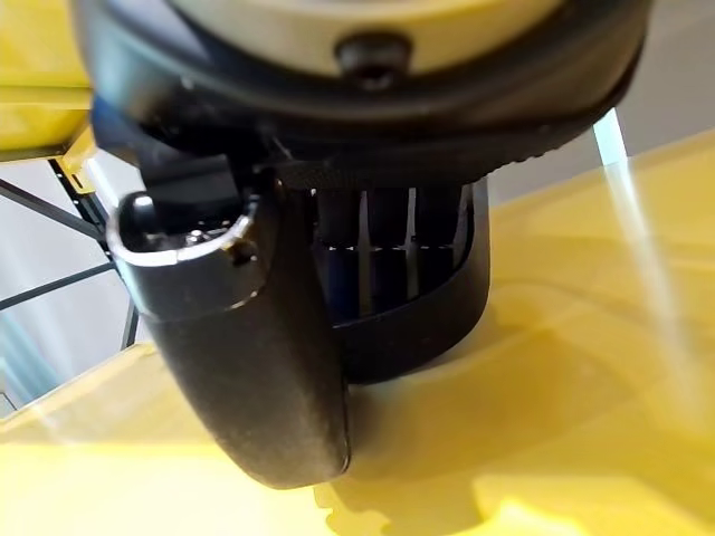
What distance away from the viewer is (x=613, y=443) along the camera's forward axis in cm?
8.6

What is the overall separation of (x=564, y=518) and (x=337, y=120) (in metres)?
0.096

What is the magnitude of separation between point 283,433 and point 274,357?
0.022m

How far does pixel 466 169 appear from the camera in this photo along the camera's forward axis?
0.202 feet

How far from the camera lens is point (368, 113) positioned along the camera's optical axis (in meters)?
0.048

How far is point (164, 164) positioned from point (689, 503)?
12.0 centimetres

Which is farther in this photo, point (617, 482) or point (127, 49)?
point (617, 482)

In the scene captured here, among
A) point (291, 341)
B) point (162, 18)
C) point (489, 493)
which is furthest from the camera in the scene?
point (489, 493)

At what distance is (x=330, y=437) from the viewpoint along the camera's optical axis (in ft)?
0.258

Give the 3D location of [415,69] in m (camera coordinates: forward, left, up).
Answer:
(0.044, -0.008, 0.027)

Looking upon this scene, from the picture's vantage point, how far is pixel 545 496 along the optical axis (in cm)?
8.2

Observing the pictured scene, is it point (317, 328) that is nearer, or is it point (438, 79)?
point (438, 79)

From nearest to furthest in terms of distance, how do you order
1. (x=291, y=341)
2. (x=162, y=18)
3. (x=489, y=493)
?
(x=162, y=18) < (x=291, y=341) < (x=489, y=493)

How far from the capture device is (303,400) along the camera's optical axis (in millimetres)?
70

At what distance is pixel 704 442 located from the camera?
0.077m

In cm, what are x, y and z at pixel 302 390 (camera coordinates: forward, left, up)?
(6.9, 1.1, -2.3)

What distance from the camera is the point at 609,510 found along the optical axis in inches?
2.87

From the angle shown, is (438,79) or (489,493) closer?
(438,79)

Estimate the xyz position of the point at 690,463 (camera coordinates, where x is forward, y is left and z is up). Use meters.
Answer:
(0.074, -0.076, -0.042)

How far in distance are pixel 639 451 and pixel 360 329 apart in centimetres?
7.7

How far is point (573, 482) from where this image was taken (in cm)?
8.1

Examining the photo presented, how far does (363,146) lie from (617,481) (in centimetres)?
9.4
